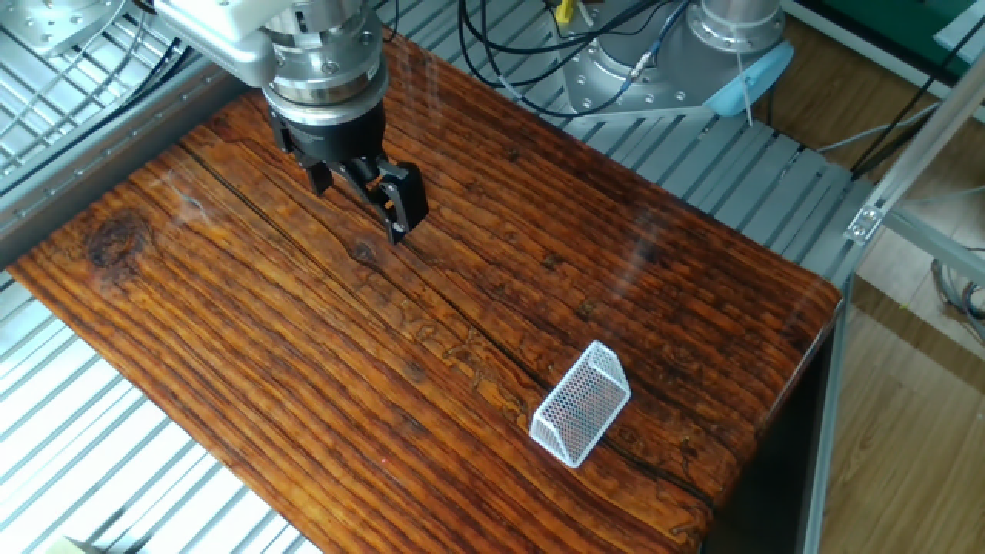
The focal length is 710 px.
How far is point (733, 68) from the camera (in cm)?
85.0
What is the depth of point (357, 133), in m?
0.514
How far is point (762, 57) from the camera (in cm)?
84.0
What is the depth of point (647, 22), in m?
0.913
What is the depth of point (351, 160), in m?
0.556
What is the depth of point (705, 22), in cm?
82.8
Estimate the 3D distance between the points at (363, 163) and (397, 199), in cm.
3.7
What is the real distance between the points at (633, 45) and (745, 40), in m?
0.172
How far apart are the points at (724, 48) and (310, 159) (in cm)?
51.2
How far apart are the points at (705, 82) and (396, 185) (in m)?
0.512
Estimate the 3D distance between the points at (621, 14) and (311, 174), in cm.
51.4
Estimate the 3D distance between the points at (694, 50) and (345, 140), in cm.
52.4
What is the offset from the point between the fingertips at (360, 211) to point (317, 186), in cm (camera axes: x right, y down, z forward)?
-4.0, -2.3, 0.2
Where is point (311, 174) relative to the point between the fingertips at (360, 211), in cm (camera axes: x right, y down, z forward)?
-4.1, -3.1, -1.6
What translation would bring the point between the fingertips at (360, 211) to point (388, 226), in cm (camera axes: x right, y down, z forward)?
3.2, 1.7, -4.4
